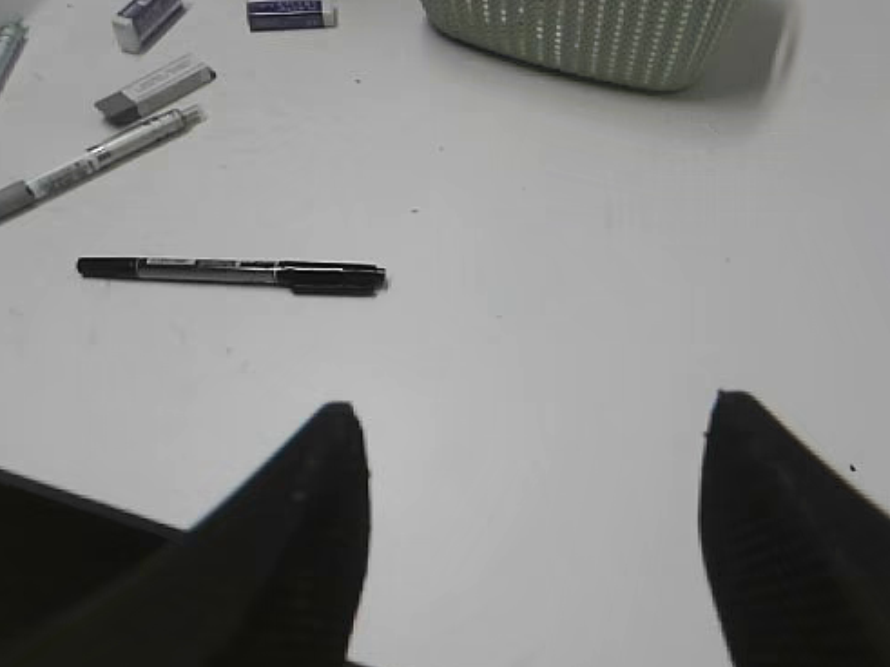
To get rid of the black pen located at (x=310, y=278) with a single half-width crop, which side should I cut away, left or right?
Left.
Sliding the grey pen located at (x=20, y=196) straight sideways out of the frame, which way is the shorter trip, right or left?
Left.
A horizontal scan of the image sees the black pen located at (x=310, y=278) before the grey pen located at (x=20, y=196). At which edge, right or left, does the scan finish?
Left.
